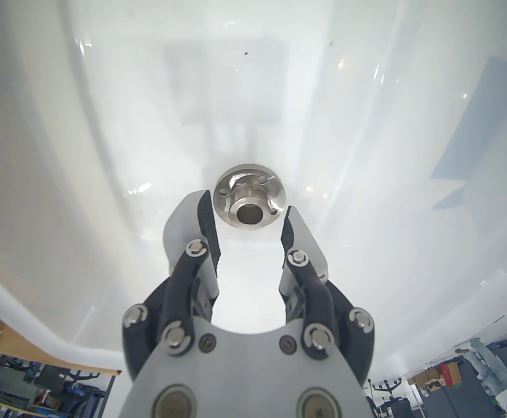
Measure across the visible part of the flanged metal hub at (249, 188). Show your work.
Real span ≈ 4.7 cm
Opposite edges: (249, 164), (249, 230)
Apparent span = 230 − 164 = 66 px
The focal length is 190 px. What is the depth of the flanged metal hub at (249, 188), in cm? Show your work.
Depth = focal length × real span ÷ apparent span = 190 × 4.7 ÷ 66 = 13.5 cm
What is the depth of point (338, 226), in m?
0.175
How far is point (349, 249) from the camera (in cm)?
19.4
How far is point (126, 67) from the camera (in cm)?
10.1
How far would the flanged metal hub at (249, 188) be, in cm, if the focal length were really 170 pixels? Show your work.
Depth = focal length × real span ÷ apparent span = 170 × 4.7 ÷ 66 = 12.1 cm
